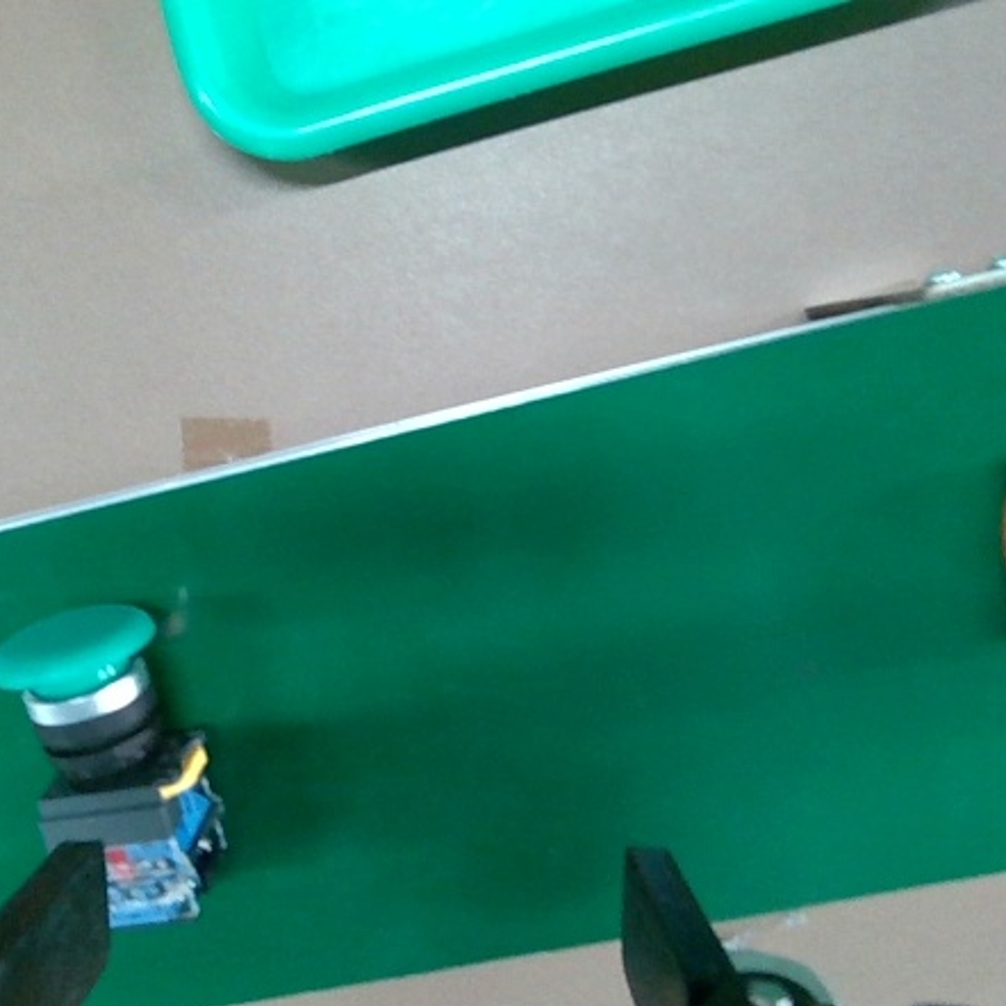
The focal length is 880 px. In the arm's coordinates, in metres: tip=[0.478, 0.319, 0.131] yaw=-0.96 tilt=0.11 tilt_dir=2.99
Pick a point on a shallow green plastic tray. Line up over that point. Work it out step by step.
Shallow green plastic tray: at (292, 78)
Spot straight below the gripper: (406, 731)
Error right in the image ≈ -0.037 m
Error up in the image ≈ 0.177 m
Image right, in the arm's axes = (cos(yaw), sin(yaw)) = (cos(-0.96), sin(-0.96)) = (0.574, -0.819)
Image up, in the arm's axes = (-sin(yaw), cos(yaw)) = (0.819, 0.574)
Move = error right · image right + error up · image up = -0.037 · (0.574, -0.819) + 0.177 · (0.819, 0.574) = (0.124, 0.132) m
Goal = tip + move = (0.478, 0.319) + (0.124, 0.132) = (0.602, 0.451) m
Distance to move = √(0.124² + 0.132²) = 0.181 m
Lined up before moving (within 0.02 m)? 0.181 ≥ 0.02, so no
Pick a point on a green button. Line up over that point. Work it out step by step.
Green button: at (69, 654)
Spot straight below the gripper: (406, 731)
Error right in the image ≈ -0.077 m
Error up in the image ≈ 0.027 m
Image right, in the arm's axes = (cos(yaw), sin(yaw)) = (cos(-0.96), sin(-0.96)) = (0.574, -0.819)
Image up, in the arm's axes = (-sin(yaw), cos(yaw)) = (0.819, 0.574)
Move = error right · image right + error up · image up = -0.077 · (0.574, -0.819) + 0.027 · (0.819, 0.574) = (-0.022, 0.079) m
Goal = tip + move = (0.478, 0.319) + (-0.022, 0.079) = (0.456, 0.398) m
Distance to move = √((-0.022)² + 0.079²) = 0.082 m
Lined up before moving (within 0.02 m)? 0.082 ≥ 0.02, so no
